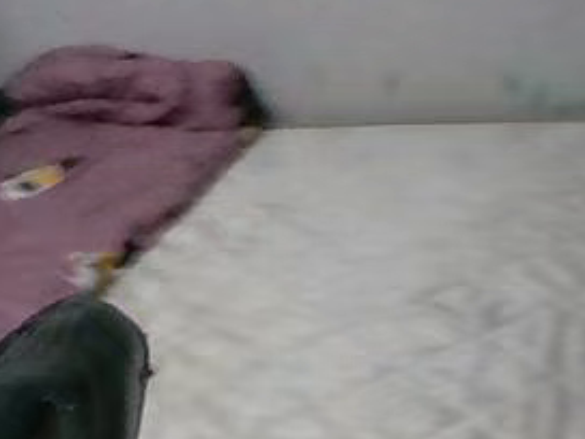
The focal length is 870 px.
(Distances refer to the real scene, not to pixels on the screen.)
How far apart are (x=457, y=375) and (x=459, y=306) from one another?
0.115m

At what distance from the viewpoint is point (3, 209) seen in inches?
47.90

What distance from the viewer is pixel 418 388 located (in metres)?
0.751

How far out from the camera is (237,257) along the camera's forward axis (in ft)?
3.406

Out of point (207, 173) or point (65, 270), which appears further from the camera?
point (207, 173)

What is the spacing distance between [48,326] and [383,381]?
2.296 feet

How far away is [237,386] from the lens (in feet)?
2.625

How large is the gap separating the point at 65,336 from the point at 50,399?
1.3cm

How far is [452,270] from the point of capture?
93.2 cm

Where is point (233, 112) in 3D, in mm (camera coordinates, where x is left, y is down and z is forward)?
(85, -156, 1353)

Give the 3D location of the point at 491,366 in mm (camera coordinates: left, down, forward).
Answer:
(-178, 132, 763)

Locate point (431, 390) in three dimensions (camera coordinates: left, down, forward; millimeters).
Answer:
(-122, 150, 747)

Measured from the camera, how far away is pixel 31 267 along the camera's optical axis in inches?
40.70

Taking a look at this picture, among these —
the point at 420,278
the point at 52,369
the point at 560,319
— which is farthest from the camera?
the point at 420,278

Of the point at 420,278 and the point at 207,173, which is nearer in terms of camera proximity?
the point at 420,278

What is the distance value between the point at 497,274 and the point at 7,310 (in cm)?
52.2

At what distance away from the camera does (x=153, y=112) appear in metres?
1.399

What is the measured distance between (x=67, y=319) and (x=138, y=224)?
103.4cm

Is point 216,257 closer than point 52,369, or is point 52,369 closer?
point 52,369

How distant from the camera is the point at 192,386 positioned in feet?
2.667

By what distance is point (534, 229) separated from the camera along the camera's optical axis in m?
0.992

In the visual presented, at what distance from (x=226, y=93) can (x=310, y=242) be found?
15.12 inches

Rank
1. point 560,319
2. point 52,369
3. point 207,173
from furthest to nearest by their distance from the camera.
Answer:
point 207,173, point 560,319, point 52,369
